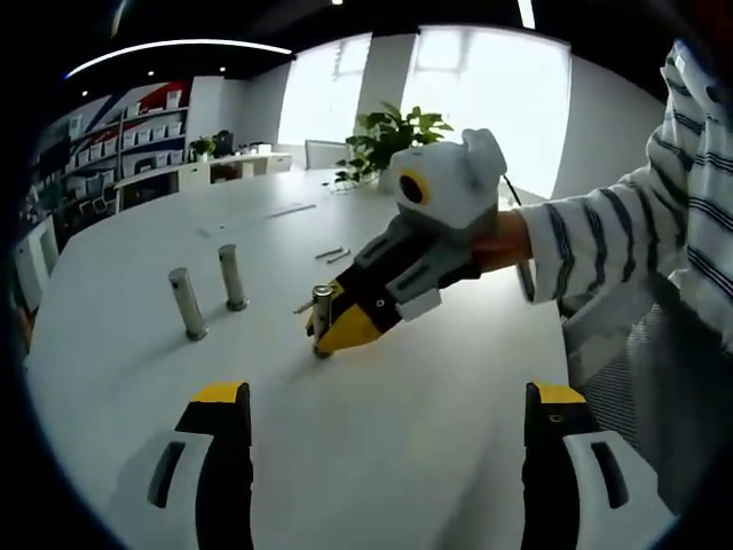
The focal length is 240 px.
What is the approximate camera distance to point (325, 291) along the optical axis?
0.531ft

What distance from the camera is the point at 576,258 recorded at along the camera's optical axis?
0.172 metres

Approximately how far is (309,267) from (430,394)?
222 mm

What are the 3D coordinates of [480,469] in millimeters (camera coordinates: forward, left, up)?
(119, -67, -130)

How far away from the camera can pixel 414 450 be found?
0.132 metres

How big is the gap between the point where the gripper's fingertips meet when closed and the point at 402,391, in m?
0.067

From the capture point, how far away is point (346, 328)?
16.7cm

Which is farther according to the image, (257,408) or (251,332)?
(251,332)

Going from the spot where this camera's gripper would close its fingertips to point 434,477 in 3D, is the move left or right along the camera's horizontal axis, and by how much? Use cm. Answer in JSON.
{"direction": "right", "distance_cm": 2.9}

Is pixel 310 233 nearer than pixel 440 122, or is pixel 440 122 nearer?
pixel 310 233

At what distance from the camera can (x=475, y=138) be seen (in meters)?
0.135

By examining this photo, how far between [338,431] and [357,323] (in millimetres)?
78

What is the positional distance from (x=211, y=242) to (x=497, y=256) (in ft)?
1.362

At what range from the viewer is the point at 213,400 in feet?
0.231

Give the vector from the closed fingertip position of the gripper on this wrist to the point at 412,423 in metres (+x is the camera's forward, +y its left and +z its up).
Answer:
(0.035, -0.017, -0.044)

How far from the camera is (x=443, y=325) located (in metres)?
0.252

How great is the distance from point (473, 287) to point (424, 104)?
8.818ft

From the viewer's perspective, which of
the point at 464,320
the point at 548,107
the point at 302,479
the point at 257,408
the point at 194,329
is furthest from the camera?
the point at 548,107

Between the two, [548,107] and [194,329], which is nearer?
[194,329]

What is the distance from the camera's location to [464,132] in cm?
14.8

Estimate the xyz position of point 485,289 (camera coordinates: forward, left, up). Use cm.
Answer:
(33.9, -15.1, -1.4)

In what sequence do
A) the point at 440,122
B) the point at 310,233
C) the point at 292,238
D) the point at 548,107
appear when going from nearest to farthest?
the point at 292,238, the point at 310,233, the point at 440,122, the point at 548,107

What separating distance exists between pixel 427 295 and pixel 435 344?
84mm

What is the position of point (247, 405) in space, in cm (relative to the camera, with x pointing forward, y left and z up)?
(8.6, 6.1, -5.6)

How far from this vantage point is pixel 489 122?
1892 mm

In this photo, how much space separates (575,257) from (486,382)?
0.468ft

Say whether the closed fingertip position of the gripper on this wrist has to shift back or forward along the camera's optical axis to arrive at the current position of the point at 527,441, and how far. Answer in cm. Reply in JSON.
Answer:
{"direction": "back", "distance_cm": 4.8}
